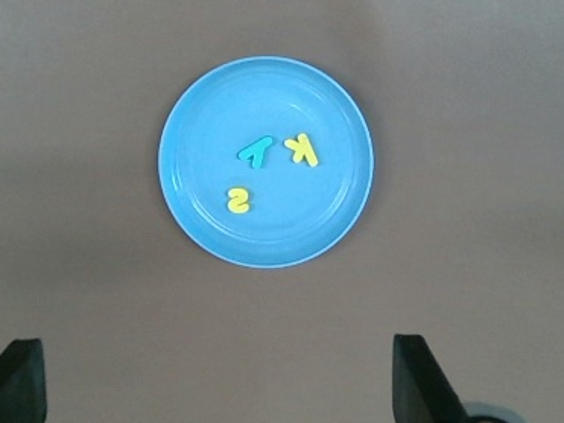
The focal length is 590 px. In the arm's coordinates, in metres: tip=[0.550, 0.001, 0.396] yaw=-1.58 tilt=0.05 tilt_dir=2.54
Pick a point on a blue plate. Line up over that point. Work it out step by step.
Blue plate: pixel (265, 145)
Going straight down, the gripper lands at: (259, 136)
Error right in the image ≈ 0.005 m
Error up in the image ≈ -0.008 m
Image right, in the arm's axes = (cos(yaw), sin(yaw)) = (cos(-1.58), sin(-1.58)) = (-0.009, -1.000)
Image up, in the arm's axes = (-sin(yaw), cos(yaw)) = (1.000, -0.009)
Move = error right × image right + error up × image up = 0.005 × (-0.009, -1.000) + (-0.008) × (1.000, -0.009) = (-0.008, -0.005) m
New position = tip + move = (0.550, 0.001) + (-0.008, -0.005) = (0.542, -0.004) m
Distance to move = √((-0.008)² + (-0.005)²) = 0.009 m
Lined up before the move (within 0.02 m)? 0.009 < 0.02, so yes
